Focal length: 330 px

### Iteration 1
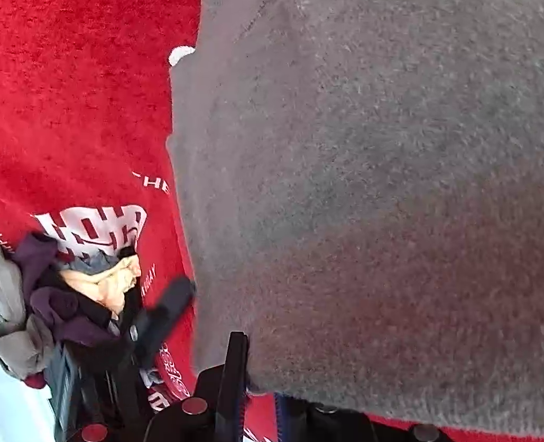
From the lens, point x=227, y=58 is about 17.3cm away.
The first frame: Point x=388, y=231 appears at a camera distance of 10.1cm.

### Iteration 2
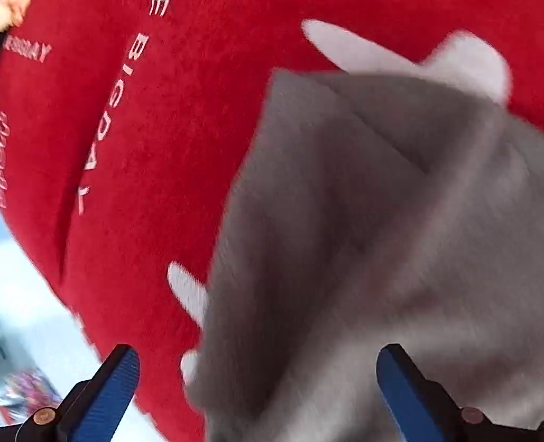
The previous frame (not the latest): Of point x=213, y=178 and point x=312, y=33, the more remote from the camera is point x=213, y=178.
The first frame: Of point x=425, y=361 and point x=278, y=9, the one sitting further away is point x=278, y=9.
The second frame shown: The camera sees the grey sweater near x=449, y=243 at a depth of 12.5cm.
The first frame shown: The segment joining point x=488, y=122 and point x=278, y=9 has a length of 10.2cm.
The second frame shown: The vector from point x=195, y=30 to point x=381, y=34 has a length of 14.0cm.
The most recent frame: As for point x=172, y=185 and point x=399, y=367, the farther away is point x=172, y=185.
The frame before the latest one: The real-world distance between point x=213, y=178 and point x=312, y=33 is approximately 11.3cm.
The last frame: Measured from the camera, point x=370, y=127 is 13.9cm away.
